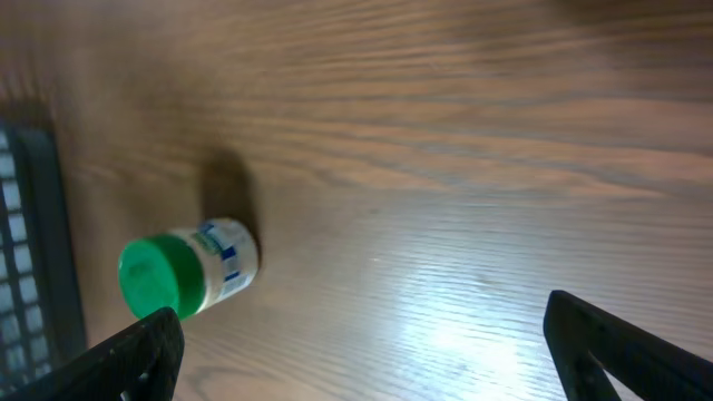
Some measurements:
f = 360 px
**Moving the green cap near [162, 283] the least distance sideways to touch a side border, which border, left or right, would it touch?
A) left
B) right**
A

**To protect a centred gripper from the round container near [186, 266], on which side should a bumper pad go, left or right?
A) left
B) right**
A

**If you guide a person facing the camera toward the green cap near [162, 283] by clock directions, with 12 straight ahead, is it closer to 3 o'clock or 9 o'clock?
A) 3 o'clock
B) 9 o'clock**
A

